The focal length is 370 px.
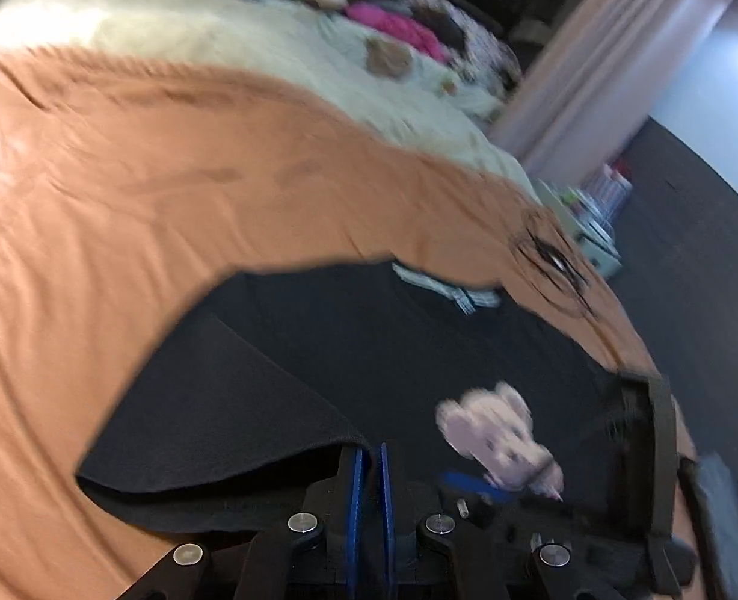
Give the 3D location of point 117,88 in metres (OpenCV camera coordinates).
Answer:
(-0.365, -0.332, 0.388)

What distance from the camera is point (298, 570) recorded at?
60mm

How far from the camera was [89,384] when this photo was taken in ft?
0.628

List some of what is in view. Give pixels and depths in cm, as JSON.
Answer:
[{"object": "orange bedspread", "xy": [66, 207], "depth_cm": 27.4}]

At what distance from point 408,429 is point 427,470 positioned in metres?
0.036

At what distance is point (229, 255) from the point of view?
330mm

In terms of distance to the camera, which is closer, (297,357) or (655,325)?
(297,357)

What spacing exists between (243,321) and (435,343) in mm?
191

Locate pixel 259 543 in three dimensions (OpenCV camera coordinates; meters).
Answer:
(-0.023, 0.050, 0.062)

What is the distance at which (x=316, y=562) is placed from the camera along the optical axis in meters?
0.062

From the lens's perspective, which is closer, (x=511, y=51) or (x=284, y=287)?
(x=284, y=287)

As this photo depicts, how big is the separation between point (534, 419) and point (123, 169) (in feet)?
1.807

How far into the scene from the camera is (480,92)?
1293mm

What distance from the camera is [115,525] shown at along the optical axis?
0.142 meters

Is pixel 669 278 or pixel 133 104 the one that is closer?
pixel 133 104

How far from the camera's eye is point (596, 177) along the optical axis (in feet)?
4.837

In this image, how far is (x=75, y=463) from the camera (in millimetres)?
153

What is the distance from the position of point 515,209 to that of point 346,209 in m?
0.469
